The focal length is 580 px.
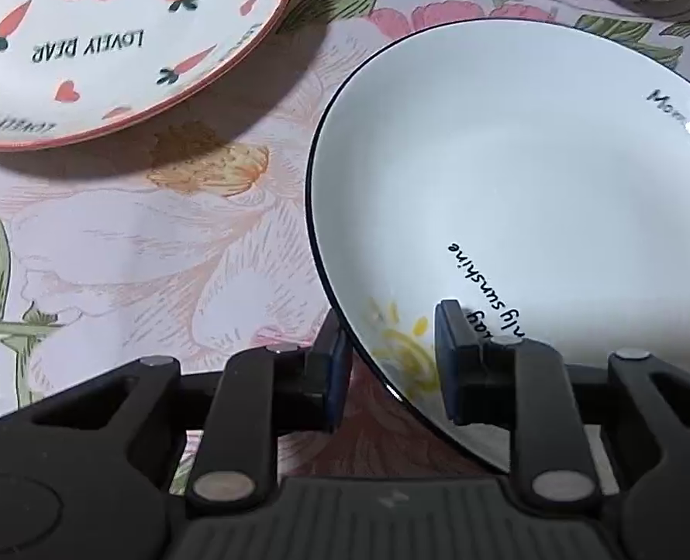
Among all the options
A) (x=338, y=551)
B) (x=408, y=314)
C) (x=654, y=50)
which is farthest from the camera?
(x=654, y=50)

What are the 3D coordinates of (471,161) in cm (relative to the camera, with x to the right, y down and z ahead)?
(4.4, -4.1, 19.7)

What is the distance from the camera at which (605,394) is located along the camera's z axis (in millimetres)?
92

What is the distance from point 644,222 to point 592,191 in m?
0.024

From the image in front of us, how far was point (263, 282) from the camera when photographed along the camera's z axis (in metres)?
0.194

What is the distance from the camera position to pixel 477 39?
20.1 centimetres

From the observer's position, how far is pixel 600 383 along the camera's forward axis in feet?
0.305

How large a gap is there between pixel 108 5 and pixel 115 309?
0.461ft

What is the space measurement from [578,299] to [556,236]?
0.079ft

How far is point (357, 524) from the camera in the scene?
60mm

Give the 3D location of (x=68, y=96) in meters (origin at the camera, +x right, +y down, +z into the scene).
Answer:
(-0.112, -0.069, 0.205)

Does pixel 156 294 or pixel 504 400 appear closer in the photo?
pixel 504 400

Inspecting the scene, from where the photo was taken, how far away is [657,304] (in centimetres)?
18.5

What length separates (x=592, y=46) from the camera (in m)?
0.206

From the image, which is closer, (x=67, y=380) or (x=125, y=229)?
(x=67, y=380)

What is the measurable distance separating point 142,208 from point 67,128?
0.129ft

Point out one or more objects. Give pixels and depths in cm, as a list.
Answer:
- large white plate [569,203]: 19.8 cm

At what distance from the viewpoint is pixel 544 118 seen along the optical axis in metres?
0.206
